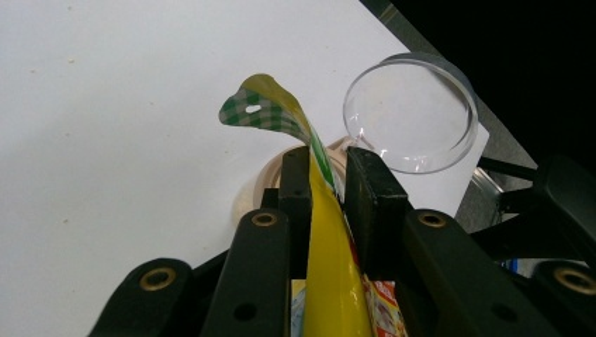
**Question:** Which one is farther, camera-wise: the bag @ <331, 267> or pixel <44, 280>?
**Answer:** Pixel <44, 280>

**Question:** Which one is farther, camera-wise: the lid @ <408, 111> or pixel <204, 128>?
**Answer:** Pixel <204, 128>

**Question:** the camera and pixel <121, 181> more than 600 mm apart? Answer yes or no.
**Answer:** No

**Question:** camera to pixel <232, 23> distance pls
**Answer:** 32.3 cm

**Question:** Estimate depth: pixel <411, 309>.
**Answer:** 7.0 cm

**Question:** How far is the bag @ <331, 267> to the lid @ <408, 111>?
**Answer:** 13.9 cm

